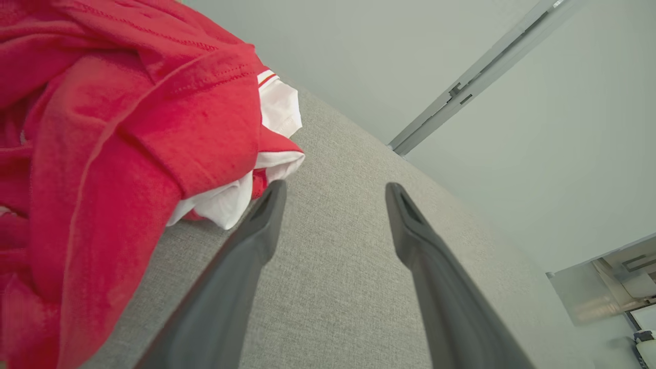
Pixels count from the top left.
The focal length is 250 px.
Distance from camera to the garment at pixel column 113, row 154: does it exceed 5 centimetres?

Yes.

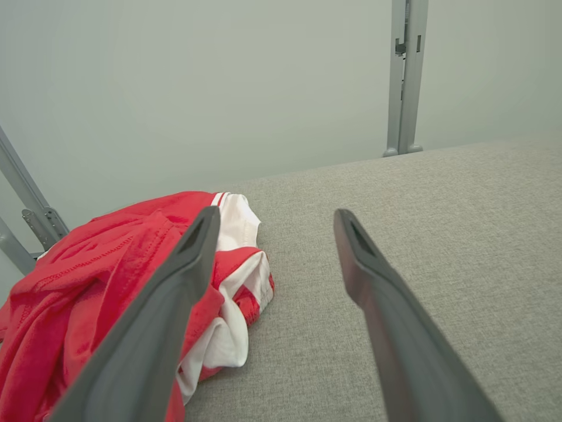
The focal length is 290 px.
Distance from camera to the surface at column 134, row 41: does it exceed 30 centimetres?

Yes.

